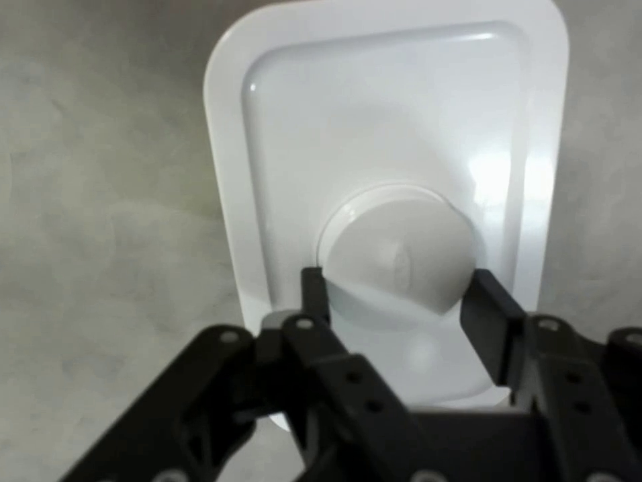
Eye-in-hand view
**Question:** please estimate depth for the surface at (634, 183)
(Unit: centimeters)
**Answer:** 35.1 centimeters from the camera.

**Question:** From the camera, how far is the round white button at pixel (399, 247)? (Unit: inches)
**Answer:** It's 6.4 inches away.

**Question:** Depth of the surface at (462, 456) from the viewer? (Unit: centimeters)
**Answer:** Somewhere near 8.4 centimeters.

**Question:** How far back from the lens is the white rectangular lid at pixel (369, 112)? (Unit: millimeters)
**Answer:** About 155 millimeters from the camera.

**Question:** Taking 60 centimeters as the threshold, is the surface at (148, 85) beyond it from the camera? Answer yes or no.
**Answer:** no

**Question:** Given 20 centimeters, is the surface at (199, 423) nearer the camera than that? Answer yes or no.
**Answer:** yes

